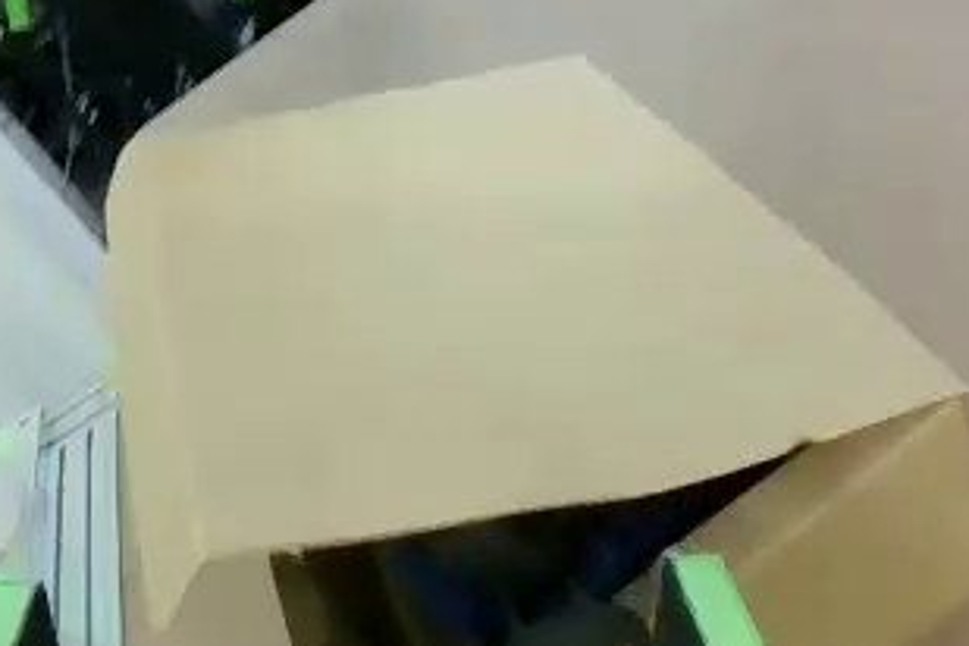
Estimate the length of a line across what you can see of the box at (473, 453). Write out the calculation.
Real size ~ 19.0 cm
Edge pixels: (292, 644), (731, 183)
Size in the image = sqrt((731 - 292)**2 + (644 - 183)**2) = 637 px
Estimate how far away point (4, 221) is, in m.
1.91
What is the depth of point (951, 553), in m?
0.26
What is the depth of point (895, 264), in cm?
38.0
